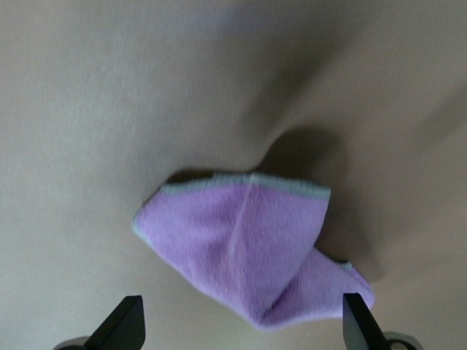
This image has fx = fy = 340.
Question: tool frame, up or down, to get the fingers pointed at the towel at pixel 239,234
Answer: Up

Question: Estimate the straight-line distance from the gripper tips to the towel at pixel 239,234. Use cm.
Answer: Approximately 4 cm

